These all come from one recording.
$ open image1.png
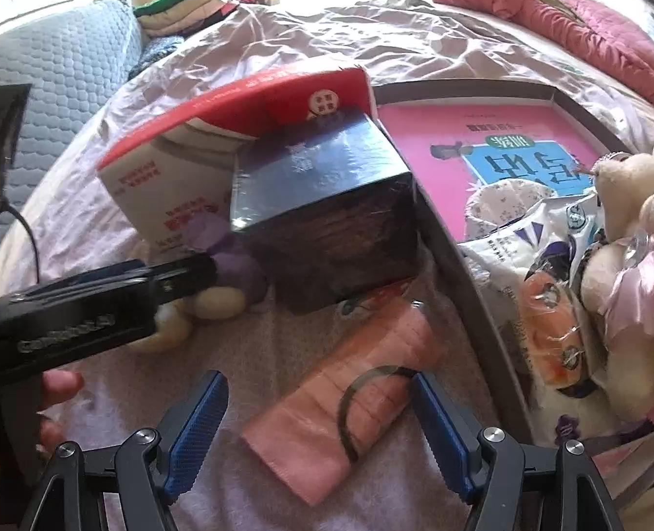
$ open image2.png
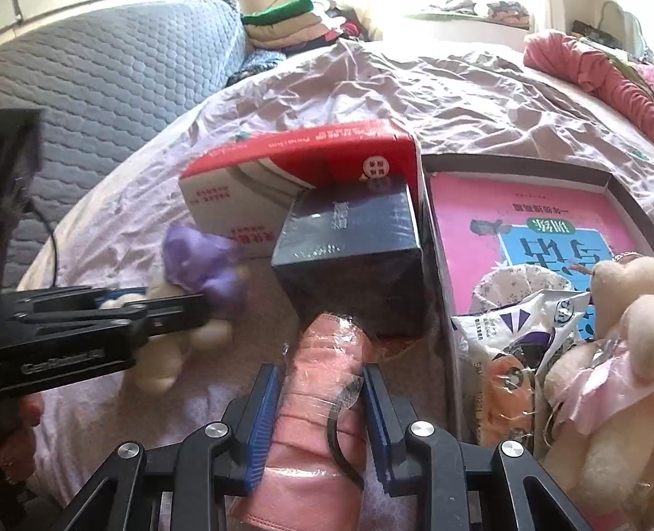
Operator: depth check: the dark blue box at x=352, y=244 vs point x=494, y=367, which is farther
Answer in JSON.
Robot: {"answer": "dark blue box at x=352, y=244"}
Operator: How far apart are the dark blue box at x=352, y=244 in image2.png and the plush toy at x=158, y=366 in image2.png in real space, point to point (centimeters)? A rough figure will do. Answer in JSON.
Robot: {"answer_cm": 12}
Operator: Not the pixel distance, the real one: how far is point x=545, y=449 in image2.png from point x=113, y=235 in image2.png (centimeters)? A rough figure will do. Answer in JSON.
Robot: {"answer_cm": 45}
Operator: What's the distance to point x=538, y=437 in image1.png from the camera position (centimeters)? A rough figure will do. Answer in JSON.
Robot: {"answer_cm": 8}
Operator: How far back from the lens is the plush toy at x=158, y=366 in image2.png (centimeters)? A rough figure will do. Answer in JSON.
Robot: {"answer_cm": 14}
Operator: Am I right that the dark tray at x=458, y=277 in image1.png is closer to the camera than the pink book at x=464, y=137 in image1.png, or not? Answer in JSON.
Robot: {"answer": true}
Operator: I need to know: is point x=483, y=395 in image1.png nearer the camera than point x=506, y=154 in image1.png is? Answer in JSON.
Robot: {"answer": true}
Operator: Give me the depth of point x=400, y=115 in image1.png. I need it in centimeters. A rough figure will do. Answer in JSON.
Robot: {"answer_cm": 22}
